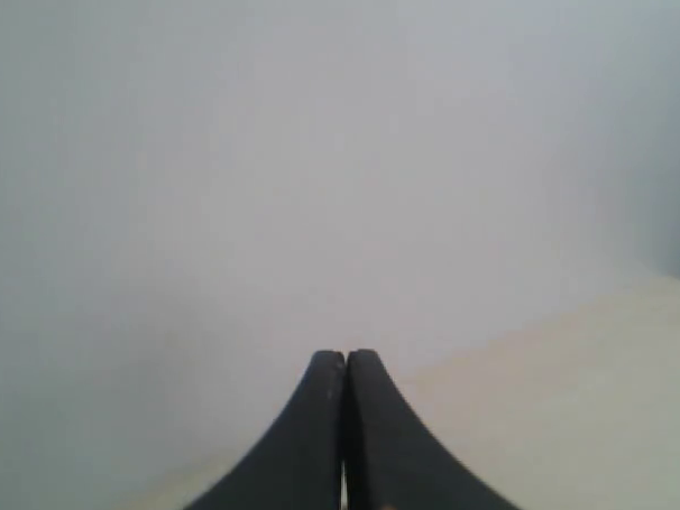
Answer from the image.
- the table at pixel <590, 404> camera range: 55.2 cm
- line length the surface at <361, 297> to the table at pixel <590, 404>: 27.6 cm
- range to the surface at <361, 297>: 69.1 cm
- depth order the surface at <379, 382> vs the surface at <239, 447> - farther: the surface at <239, 447>
- the surface at <520, 455> observed depth: 51.6 cm
- camera depth of the surface at <517, 389>: 61.8 cm
